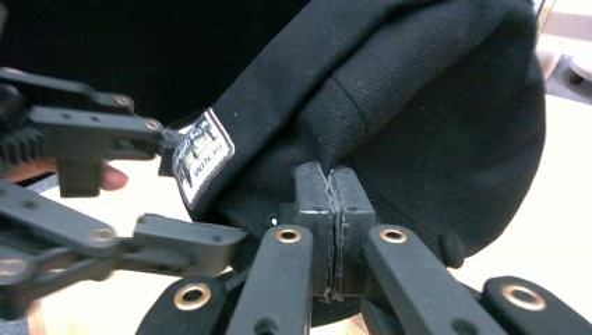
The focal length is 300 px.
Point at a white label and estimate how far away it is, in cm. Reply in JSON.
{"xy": [204, 152], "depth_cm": 13.9}
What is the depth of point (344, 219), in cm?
7.8
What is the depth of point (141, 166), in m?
0.369
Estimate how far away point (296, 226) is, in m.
0.072
